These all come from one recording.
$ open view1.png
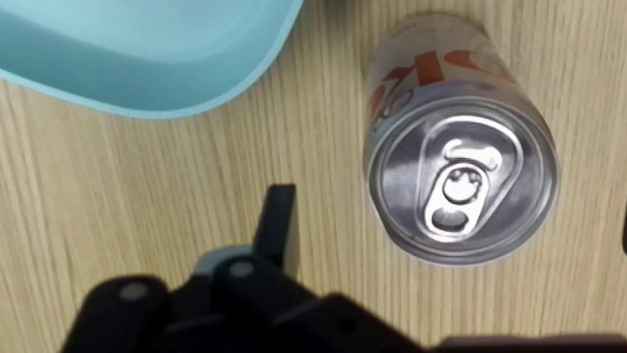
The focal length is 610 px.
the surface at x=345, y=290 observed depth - 32.1 cm
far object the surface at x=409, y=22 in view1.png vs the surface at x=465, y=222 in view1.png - The surface at x=409, y=22 in view1.png
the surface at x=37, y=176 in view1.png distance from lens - 30.8 cm
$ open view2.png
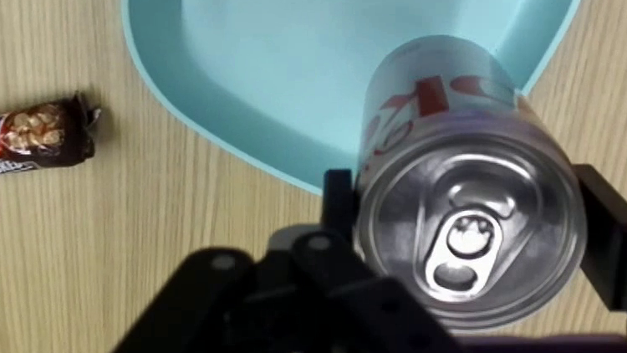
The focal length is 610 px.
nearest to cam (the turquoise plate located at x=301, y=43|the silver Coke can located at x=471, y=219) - The silver Coke can
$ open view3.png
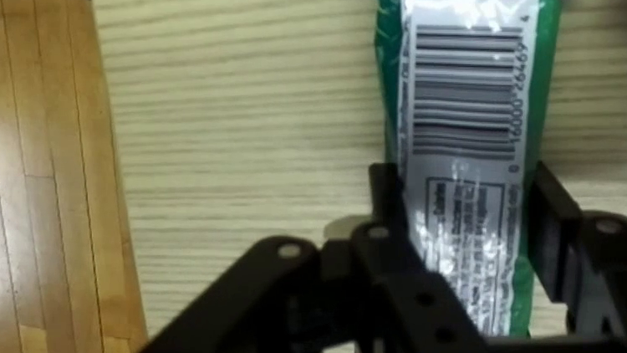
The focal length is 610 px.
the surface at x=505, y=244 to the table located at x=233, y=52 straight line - 9.4 cm
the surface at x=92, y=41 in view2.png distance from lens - 31.6 cm
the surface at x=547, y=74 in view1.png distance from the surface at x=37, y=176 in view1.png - 24.6 cm
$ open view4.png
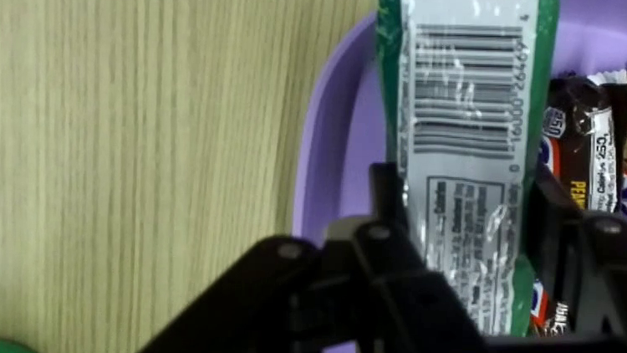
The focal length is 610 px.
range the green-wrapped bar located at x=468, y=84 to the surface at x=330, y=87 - 8.4 cm
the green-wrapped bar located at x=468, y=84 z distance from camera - 14.2 cm
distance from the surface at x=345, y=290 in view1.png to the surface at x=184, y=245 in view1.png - 8.6 cm
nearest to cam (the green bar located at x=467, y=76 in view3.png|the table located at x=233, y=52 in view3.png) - The green bar
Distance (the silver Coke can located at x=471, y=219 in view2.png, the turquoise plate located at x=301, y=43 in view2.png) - 17.9 cm
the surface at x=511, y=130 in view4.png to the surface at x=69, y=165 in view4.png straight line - 17.8 cm
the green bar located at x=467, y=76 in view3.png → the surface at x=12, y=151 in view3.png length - 112.0 cm
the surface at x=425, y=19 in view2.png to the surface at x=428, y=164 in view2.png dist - 16.7 cm
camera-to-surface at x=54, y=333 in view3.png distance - 122.9 cm
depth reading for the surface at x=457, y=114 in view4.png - 14.5 cm
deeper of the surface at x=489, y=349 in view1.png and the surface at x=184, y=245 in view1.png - The surface at x=184, y=245 in view1.png
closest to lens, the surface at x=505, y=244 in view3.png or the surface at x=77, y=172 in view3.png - The surface at x=505, y=244 in view3.png
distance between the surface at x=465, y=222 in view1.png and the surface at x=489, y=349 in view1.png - 8.2 cm
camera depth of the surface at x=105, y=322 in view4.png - 26.6 cm
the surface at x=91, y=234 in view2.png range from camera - 36.4 cm
